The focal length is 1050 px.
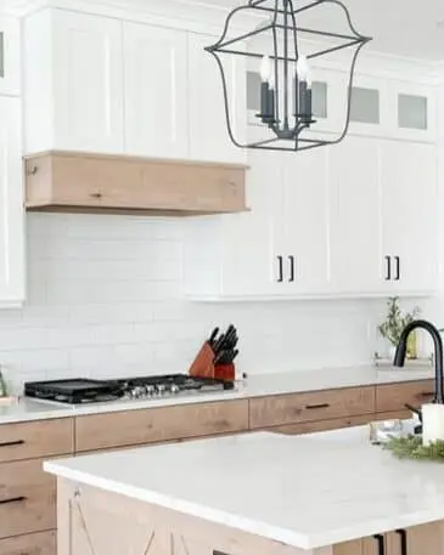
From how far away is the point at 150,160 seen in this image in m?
4.73

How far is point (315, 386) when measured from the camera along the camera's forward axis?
5117mm

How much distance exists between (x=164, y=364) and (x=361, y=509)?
309 centimetres

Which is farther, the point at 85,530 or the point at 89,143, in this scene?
the point at 89,143

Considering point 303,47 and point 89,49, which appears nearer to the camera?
point 89,49

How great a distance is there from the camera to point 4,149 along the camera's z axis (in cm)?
452

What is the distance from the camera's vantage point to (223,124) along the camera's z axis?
501 centimetres

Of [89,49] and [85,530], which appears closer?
[85,530]

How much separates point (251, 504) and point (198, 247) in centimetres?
305

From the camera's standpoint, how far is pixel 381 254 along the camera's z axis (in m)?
5.84

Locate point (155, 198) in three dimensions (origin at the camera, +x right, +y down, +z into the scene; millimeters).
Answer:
(-298, -352, 4715)

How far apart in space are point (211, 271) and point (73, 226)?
72cm

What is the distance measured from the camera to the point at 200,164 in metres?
4.90

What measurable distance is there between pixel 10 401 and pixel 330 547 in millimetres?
2570

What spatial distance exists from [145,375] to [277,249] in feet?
3.07

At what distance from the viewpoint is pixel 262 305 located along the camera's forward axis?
5714mm

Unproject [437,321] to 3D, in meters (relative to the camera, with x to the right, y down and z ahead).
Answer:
(1.26, 0.26, 6.10)

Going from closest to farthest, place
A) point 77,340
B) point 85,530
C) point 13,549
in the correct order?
point 85,530 < point 13,549 < point 77,340

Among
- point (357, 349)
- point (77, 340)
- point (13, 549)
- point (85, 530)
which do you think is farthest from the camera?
point (357, 349)

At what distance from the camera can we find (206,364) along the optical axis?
208 inches

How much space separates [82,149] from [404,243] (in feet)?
7.27

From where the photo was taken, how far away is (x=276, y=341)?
5.77 meters

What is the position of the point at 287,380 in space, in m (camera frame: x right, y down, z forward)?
(0.34, 0.53, 5.35)
